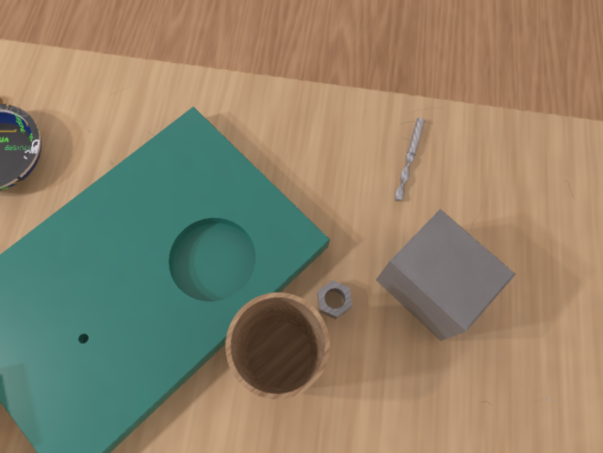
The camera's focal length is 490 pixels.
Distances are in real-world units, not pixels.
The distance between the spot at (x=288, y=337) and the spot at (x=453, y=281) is 9.9 cm.
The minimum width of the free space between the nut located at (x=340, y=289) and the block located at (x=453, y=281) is 1.9 cm.
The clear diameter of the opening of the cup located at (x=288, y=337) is 4.5 cm.
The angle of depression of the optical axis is 71°.
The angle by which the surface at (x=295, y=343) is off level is 0°.
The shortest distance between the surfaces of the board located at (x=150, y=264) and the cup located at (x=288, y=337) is 0.4 cm.
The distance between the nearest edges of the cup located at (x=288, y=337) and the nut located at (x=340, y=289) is 1.3 cm.
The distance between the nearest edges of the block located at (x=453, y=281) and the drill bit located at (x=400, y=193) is 2.4 cm.
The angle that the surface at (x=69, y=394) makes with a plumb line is 90°.
